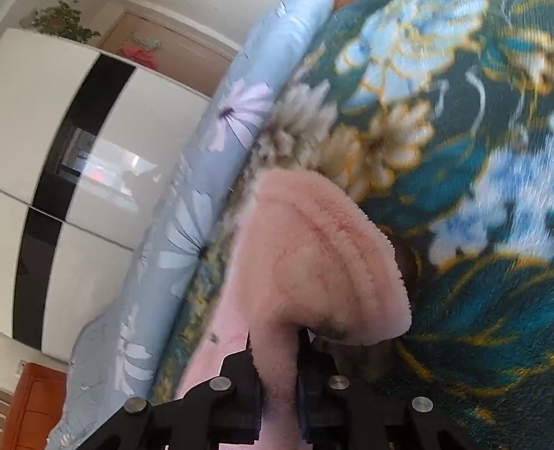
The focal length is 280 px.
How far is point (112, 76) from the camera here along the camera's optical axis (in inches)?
50.61

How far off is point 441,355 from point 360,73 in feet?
0.809

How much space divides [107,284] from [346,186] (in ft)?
6.018

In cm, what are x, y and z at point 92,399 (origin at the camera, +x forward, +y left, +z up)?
(80.1, 81.6, -73.3)

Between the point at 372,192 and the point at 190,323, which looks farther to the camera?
the point at 190,323

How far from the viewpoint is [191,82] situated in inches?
111.56

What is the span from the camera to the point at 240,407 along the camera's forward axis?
6.8 cm

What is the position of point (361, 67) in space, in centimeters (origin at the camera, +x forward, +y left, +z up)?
(23.2, -8.3, 16.1)

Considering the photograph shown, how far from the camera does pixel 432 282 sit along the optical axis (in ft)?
0.342

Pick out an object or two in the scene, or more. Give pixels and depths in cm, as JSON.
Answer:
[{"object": "dark floral bedspread", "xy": [498, 220], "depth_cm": 8.6}, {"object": "rolled pale-blue floral quilt", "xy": [203, 203], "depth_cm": 38.1}]

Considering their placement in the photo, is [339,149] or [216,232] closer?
[339,149]

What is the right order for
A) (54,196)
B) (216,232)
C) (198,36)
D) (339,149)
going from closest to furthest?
(339,149) → (216,232) → (54,196) → (198,36)

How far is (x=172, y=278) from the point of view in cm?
38.4

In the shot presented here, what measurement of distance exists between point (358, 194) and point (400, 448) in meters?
0.146

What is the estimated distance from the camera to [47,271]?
131.6 cm

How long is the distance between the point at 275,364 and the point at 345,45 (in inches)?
14.03

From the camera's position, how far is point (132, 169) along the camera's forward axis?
149.2 cm

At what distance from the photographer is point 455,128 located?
0.396 feet
